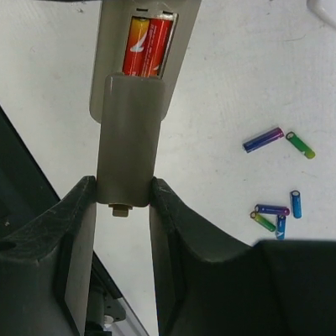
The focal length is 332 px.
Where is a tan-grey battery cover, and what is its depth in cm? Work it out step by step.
Location: (129, 137)
Edge pixels: (123, 204), (136, 77)
Apparent size = √((136 - 123)² + (204 - 77)²) = 128 px
Physical size ≈ 5.3 cm
Depth = focal length × physical size / apparent size = 332 × 5.3 / 128 = 13.7 cm
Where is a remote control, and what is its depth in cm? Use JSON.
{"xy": [108, 65], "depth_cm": 17.5}
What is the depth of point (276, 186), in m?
0.408
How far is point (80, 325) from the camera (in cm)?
9.2
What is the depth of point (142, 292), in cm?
53.7
